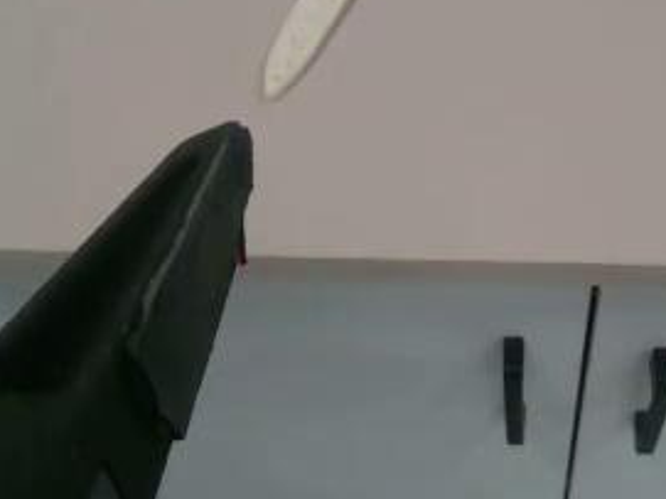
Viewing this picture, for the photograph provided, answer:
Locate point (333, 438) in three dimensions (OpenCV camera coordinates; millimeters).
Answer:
(3, 130, 579)

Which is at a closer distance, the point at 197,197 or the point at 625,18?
the point at 197,197

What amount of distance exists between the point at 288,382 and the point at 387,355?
78 mm

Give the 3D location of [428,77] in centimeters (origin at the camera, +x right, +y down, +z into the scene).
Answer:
(5.4, -9.7, 44.9)

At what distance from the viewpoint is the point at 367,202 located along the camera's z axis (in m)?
0.406

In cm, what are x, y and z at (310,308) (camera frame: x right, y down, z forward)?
(-0.9, 3.0, 43.6)

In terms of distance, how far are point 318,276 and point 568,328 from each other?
0.441 ft

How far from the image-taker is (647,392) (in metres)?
0.459

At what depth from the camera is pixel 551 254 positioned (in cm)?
37.0

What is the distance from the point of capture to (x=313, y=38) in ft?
1.558

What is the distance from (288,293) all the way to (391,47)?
0.511ft

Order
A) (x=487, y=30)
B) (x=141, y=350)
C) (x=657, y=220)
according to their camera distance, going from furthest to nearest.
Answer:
(x=487, y=30) → (x=657, y=220) → (x=141, y=350)

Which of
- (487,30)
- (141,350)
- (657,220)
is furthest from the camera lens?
(487,30)

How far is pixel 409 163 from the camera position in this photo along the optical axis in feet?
1.364

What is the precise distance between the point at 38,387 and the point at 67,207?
1.179 ft

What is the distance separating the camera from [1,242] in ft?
1.407

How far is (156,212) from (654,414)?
41.1 cm

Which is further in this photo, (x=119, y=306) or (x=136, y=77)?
(x=136, y=77)

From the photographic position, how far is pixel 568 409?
0.491 metres

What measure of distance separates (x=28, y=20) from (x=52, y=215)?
0.159 meters

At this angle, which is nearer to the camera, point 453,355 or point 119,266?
point 119,266

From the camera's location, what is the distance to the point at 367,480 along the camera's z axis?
0.636 meters

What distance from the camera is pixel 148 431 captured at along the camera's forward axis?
100mm
